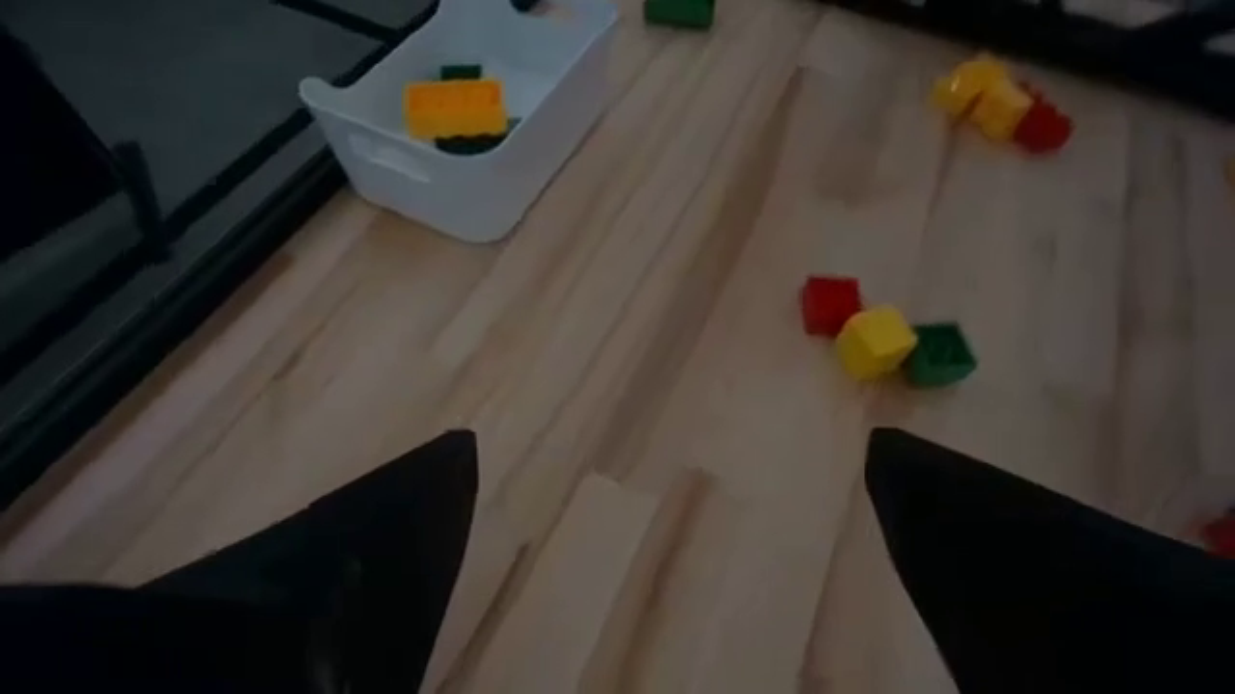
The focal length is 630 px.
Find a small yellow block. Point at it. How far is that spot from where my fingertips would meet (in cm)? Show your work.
Where the fingertips would meet: pixel (679, 461), depth ≈ 11.0 cm
Small yellow block: pixel (877, 340), depth ≈ 36.2 cm
Forward = object depth - fingertip depth = 36.2 - 11.0 = 25.2 cm
Right of the fingertips ≈ 13.8 cm
Down from the fingertips ≈ -2.6 cm
Total distance = sqrt(forward^2 + right^2 + down^2) = sqrt(25.2^2 + 13.8^2 + (-2.6)^2) = 28.8 cm
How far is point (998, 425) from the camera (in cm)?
37.1
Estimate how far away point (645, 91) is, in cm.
52.3
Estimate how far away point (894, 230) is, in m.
0.452
